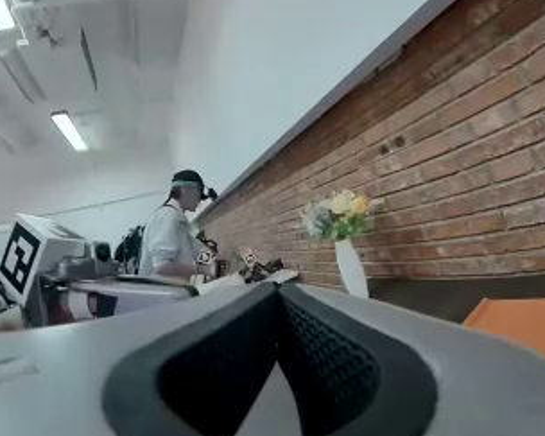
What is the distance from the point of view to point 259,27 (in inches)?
39.19

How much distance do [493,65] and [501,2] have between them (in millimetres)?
144

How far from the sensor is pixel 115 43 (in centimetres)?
208.4

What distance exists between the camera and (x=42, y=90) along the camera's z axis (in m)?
1.90

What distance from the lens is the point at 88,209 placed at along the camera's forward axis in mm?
4186

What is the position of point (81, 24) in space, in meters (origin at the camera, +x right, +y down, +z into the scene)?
(-1.727, -1.600, 1.698)

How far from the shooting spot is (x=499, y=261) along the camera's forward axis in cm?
58.3

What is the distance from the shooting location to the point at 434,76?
57.1cm

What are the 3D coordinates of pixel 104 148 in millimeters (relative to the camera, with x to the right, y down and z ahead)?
(-2996, -1126, 4272)

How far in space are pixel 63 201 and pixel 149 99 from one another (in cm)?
246.1

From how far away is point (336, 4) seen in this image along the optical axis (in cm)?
60.2

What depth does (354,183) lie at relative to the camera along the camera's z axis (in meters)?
0.99

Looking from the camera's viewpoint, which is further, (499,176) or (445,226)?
(445,226)

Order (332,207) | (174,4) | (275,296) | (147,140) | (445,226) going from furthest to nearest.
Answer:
(147,140) → (174,4) → (332,207) → (445,226) → (275,296)

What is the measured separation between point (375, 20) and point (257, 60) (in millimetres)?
700

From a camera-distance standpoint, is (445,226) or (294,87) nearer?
(445,226)

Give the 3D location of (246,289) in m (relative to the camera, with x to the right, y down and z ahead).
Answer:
(-0.010, 0.029, 0.111)

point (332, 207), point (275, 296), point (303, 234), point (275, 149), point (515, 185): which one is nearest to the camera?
point (275, 296)

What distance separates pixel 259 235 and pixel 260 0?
1569mm

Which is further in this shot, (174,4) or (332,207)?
(174,4)

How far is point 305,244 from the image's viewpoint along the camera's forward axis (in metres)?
1.48

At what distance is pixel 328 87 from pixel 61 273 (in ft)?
2.62

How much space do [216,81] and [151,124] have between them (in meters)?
2.85
